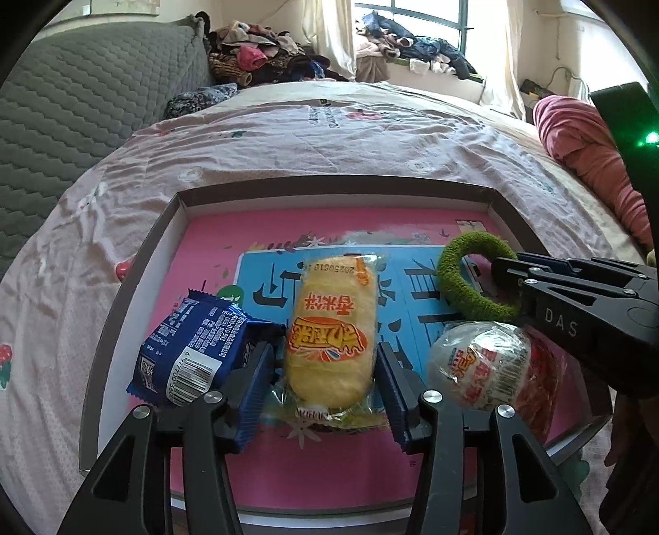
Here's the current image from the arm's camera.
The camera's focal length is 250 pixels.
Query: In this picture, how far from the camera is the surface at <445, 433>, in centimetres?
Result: 5.6 cm
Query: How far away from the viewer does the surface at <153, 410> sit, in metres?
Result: 0.060 m
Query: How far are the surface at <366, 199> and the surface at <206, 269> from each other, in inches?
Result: 5.6 in
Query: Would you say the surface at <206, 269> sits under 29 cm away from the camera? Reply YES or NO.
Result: YES
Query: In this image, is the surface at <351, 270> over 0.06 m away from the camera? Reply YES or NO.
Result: YES
